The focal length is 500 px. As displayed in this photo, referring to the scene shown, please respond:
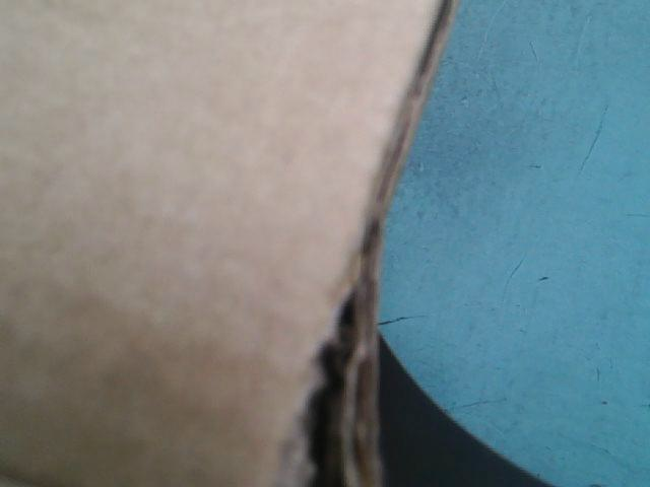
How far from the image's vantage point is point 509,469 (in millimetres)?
64

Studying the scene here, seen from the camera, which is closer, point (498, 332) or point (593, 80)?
point (498, 332)

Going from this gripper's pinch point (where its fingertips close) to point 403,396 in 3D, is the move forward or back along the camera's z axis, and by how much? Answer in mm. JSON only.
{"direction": "back", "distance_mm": 39}

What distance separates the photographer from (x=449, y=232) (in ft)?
0.803

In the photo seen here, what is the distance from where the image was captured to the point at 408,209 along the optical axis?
0.814 feet

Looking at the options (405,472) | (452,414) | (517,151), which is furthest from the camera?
(517,151)

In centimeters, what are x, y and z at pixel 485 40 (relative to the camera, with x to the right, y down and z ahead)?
(8.6, -9.6, 27.0)

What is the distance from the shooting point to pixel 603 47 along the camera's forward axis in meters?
0.267

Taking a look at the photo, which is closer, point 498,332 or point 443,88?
point 498,332

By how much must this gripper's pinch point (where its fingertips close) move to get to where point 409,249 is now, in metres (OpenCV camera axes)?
(0.040, -0.018, 0.121)

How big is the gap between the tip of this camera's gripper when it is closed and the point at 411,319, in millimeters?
120

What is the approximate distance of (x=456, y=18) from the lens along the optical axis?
0.274 metres

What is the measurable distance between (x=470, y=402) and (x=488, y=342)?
2.8 centimetres

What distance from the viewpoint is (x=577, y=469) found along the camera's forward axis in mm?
219

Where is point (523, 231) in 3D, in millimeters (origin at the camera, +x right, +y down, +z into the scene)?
(96, 6, 244)

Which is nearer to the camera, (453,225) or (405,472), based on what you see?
(405,472)

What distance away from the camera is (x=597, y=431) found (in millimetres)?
222

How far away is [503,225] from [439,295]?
47 mm

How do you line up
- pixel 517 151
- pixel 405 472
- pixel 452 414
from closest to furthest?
pixel 405 472 → pixel 452 414 → pixel 517 151

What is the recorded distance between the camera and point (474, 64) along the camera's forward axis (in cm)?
26.7

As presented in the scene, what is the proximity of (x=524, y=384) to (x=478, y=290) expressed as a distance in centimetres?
4.5

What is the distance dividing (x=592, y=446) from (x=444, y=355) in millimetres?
73

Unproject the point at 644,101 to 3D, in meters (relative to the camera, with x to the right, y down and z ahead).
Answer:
(0.163, -0.060, 0.258)

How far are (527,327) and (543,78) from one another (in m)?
0.129

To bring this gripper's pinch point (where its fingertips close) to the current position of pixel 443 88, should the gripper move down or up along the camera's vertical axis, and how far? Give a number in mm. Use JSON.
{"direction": "up", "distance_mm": 101}

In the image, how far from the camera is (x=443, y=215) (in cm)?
24.7

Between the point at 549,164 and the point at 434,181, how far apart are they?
0.058 m
